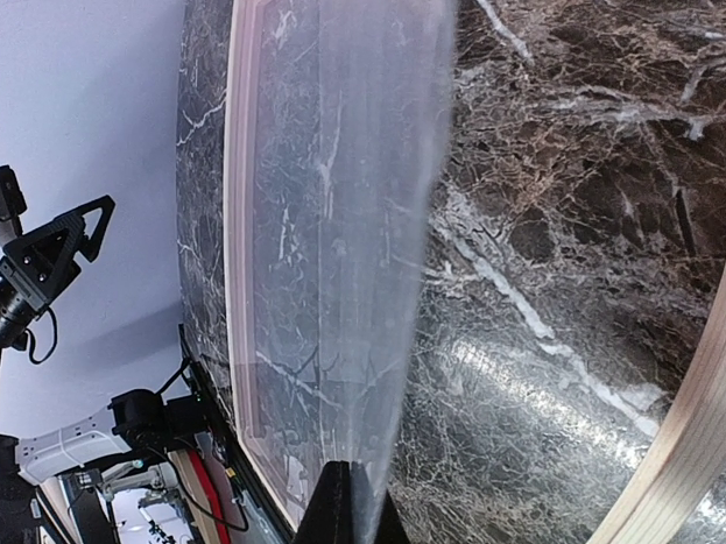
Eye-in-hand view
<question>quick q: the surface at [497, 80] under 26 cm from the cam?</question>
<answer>yep</answer>
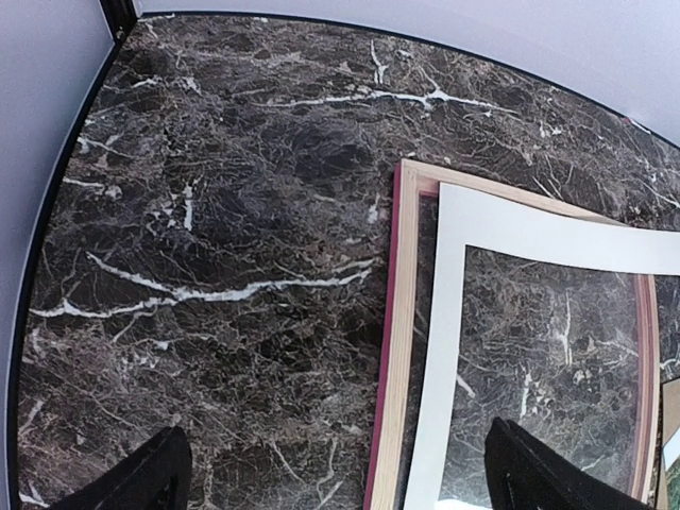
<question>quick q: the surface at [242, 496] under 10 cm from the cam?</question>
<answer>nope</answer>
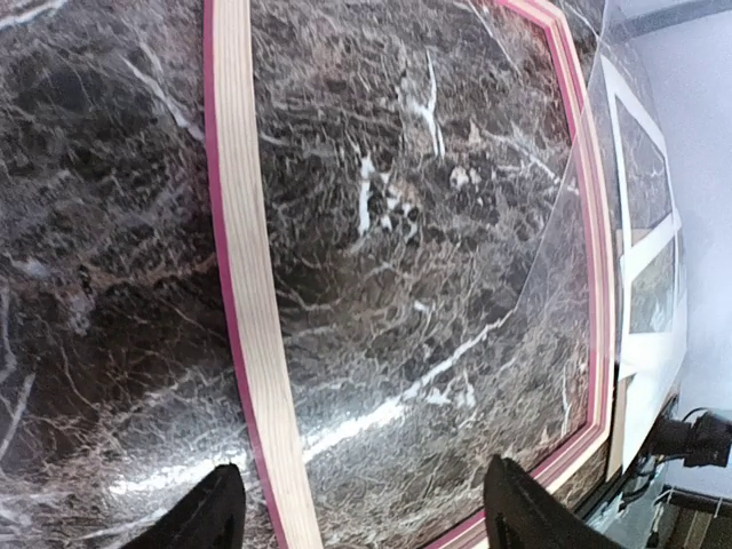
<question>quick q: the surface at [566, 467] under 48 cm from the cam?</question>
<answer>yep</answer>
